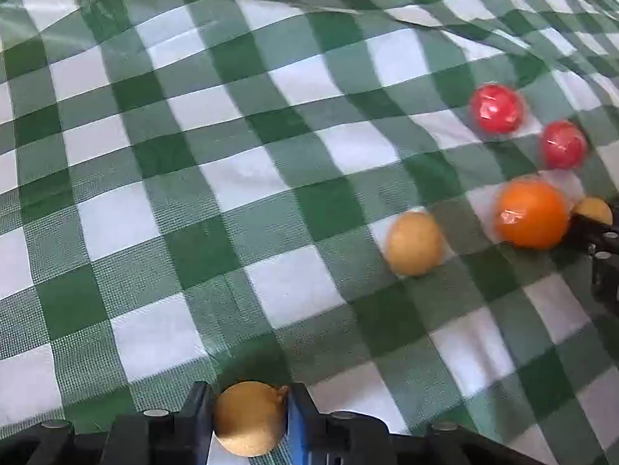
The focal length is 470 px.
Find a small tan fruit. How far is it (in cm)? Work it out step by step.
Position in the image: (249, 412)
Edges: (250, 381), (250, 456)
Size in pixels = 456 - 381 = 75 px
True size ≈ 2.4 cm
Depth = focal length × true size / size in pixels = 470 × 2.4 / 75 = 15.0 cm
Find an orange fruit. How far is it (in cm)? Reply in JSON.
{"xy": [533, 212], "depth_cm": 19.1}
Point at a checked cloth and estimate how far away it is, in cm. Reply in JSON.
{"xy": [100, 136], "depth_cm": 22.7}
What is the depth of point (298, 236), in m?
0.201
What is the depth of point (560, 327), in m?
0.187
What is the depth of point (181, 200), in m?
0.207
